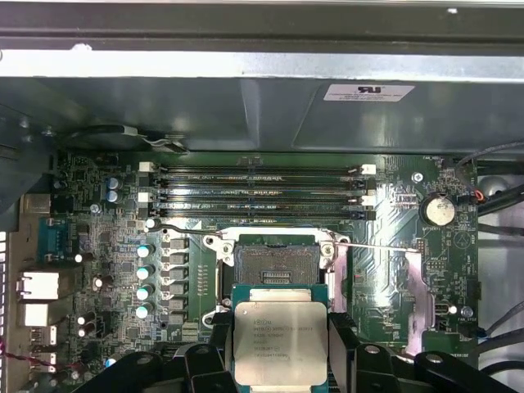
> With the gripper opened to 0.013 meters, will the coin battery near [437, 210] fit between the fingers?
no
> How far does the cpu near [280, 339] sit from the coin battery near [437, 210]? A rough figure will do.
About 0.15 meters.
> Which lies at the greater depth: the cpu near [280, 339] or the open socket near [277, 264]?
I'd go with the open socket.
